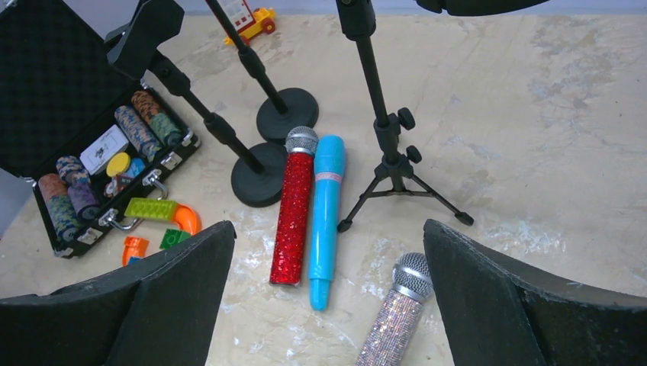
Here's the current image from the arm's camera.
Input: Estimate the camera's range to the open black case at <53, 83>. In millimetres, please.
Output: Around 599 millimetres.
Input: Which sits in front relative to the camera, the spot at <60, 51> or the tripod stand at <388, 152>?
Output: The tripod stand at <388, 152>.
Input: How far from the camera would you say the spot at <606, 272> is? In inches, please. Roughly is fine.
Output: Around 14 inches.
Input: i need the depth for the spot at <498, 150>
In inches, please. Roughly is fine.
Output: Around 17 inches.
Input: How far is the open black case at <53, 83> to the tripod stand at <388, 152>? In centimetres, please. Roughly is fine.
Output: Around 64 centimetres.
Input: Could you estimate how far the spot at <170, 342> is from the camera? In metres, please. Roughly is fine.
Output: Around 0.09 metres.
